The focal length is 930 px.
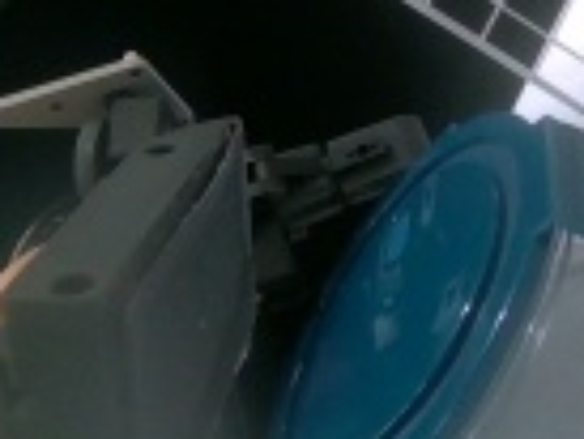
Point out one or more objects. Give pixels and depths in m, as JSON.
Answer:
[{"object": "lid", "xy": [445, 326], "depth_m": 0.272}]

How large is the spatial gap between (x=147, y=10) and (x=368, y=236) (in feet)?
3.027

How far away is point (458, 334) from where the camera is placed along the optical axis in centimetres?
26.3

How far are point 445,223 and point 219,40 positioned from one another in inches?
38.26

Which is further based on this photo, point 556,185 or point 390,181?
point 390,181

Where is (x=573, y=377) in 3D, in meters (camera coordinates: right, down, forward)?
(0.080, 0.045, 0.258)

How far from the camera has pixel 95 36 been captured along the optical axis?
3.943 ft

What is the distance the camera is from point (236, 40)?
1.244 meters

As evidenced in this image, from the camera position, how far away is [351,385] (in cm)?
31.3

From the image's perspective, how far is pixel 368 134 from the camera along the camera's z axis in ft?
1.227

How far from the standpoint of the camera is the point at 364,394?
30.2 cm

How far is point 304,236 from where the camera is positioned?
0.396 metres

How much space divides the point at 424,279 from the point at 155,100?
14.8 cm

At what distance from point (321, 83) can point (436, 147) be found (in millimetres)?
938

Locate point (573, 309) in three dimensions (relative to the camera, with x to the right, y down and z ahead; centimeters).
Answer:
(8.0, 2.6, 25.6)

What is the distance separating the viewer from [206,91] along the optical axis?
4.038 feet
